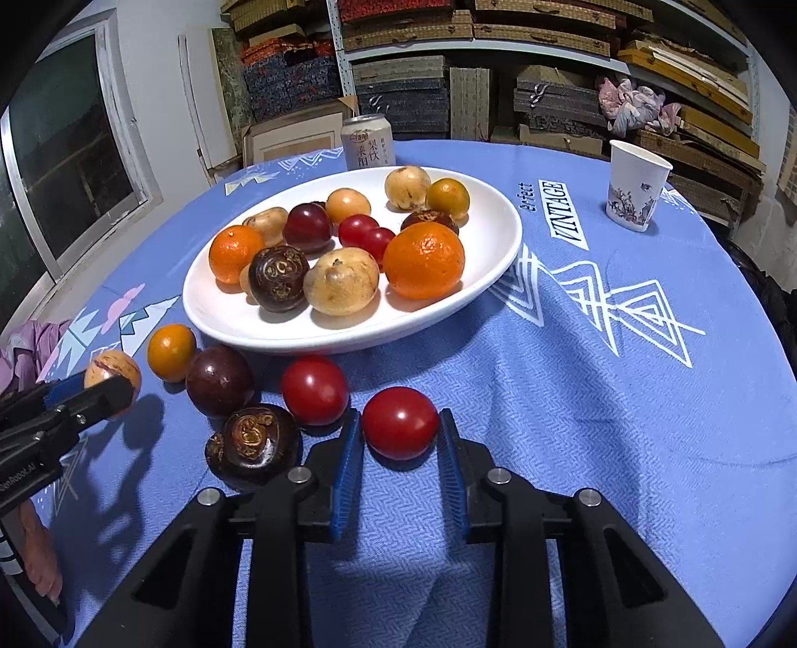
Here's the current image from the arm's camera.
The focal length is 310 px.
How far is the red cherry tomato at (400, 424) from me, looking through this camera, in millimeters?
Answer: It's roughly 113mm from the lens.
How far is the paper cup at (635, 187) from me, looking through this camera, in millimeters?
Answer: It's roughly 205mm from the lens.
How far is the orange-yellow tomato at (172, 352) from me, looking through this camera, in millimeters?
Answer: It's roughly 153mm from the lens.
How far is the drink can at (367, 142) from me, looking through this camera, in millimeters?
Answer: It's roughly 314mm from the lens.
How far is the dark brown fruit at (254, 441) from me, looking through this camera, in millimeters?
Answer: It's roughly 118mm from the lens.
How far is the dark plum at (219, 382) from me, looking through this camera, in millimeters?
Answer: It's roughly 127mm from the lens.
